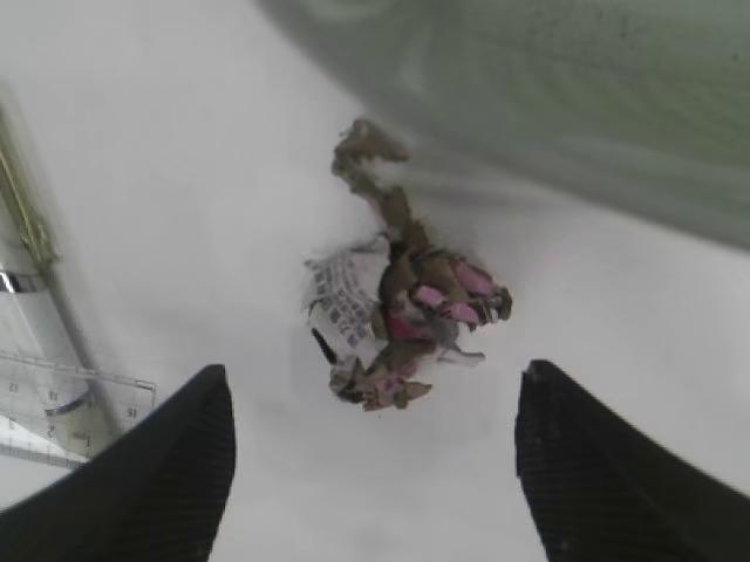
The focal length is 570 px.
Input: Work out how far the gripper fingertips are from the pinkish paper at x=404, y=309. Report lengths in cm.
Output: 1.8 cm
